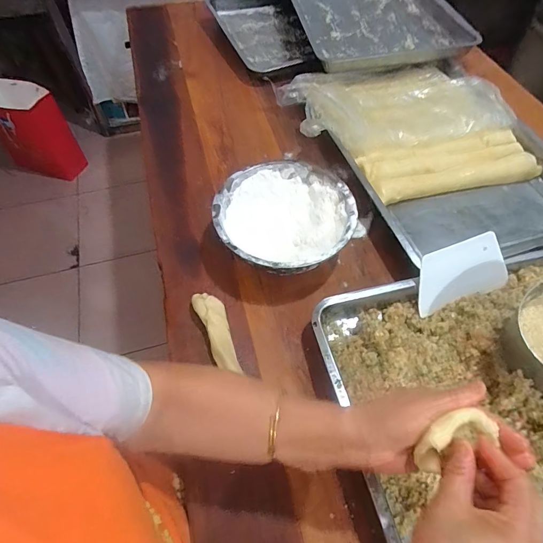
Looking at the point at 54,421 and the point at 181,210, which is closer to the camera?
the point at 54,421

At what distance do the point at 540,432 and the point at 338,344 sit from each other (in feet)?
0.840

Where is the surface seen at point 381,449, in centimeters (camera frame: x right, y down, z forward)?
(9.7, 15.7, 32.2)

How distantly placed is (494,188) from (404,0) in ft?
2.274

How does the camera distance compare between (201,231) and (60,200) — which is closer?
(201,231)

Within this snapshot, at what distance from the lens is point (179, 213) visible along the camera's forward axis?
2.295ft

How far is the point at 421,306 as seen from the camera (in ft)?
1.784

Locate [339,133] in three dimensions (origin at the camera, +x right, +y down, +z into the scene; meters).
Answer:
(0.130, -0.265, 0.700)

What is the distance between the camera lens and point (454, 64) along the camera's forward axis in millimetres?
859

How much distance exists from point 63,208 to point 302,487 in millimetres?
1709

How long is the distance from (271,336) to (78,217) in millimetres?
1530

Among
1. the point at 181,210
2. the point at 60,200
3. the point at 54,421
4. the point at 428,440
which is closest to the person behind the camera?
the point at 54,421

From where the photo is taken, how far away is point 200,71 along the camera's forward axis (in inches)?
36.85

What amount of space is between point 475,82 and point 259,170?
1.820 feet

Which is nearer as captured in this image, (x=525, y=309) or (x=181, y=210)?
(x=525, y=309)

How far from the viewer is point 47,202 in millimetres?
1693

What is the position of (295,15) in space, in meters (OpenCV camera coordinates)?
(0.068, -0.717, 1.016)

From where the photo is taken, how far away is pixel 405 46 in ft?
2.899

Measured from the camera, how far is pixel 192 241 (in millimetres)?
649

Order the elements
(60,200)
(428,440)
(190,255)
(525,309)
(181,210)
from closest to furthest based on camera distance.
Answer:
1. (428,440)
2. (525,309)
3. (190,255)
4. (181,210)
5. (60,200)

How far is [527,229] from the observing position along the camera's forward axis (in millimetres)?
654

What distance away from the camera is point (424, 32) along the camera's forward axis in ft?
3.028

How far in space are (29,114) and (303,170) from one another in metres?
1.377
